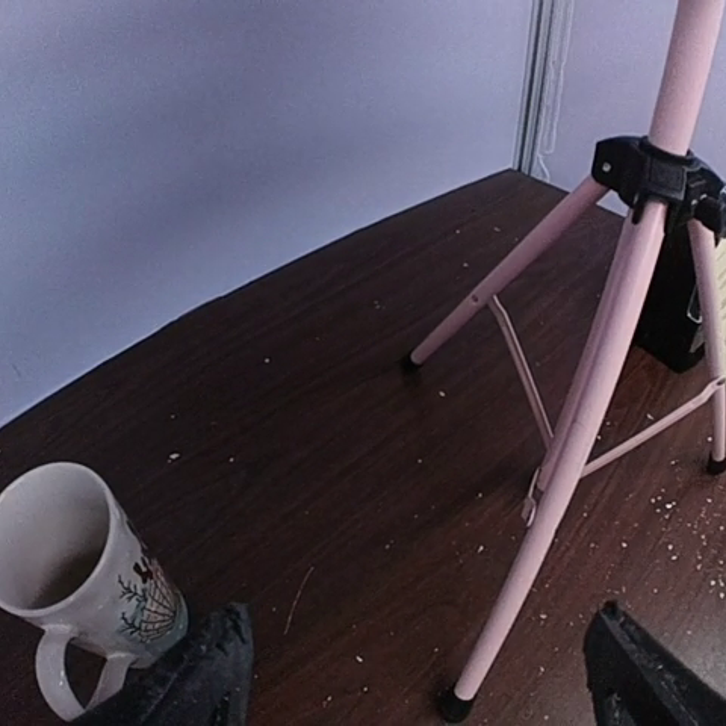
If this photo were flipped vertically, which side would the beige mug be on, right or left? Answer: left
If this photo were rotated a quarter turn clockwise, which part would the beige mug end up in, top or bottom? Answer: top
